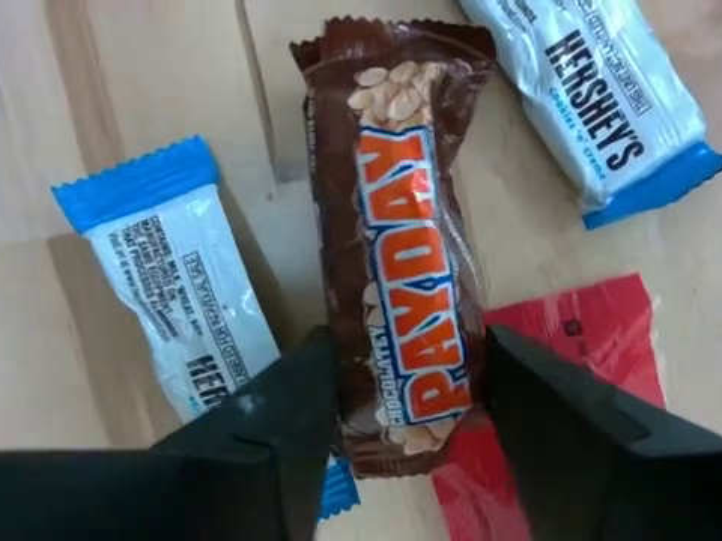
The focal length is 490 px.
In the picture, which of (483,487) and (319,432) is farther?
(483,487)

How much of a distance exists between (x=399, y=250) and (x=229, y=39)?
0.067 m

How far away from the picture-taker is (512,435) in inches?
3.51

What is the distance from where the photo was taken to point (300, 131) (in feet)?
0.381

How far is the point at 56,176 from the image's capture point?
0.388 ft

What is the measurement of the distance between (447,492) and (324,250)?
0.070 meters

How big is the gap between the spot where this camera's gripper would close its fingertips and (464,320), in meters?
0.015

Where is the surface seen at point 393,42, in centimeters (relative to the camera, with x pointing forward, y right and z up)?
(9.4, 0.6, 4.4)

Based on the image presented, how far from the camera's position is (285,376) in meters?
0.079

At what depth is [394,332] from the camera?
0.095m

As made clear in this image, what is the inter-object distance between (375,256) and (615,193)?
56 millimetres

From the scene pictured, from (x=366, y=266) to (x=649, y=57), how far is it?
0.076 meters

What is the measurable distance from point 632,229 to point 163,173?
10.8cm

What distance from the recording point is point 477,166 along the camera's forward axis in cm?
11.5

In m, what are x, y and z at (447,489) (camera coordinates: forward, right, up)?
(0.121, 0.021, -0.054)

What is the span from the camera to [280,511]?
0.062 metres

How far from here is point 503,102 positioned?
0.114 m

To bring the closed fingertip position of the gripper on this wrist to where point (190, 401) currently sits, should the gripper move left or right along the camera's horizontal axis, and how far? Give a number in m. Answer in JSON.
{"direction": "left", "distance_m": 0.051}

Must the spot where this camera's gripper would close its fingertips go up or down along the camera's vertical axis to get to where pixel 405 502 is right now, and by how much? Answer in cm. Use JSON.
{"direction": "down", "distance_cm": 4.0}

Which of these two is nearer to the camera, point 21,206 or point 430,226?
point 430,226

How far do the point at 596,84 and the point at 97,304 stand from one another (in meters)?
0.125

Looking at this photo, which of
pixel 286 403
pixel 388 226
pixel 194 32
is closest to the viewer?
pixel 286 403

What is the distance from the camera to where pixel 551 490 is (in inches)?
2.95

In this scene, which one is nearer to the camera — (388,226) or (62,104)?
(388,226)

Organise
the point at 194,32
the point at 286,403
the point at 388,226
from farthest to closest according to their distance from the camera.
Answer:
the point at 194,32 > the point at 388,226 > the point at 286,403

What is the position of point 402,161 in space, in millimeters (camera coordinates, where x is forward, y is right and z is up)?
(91, 8, 20)

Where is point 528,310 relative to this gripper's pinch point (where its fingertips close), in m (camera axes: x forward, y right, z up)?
(0.008, 0.027, 0.008)
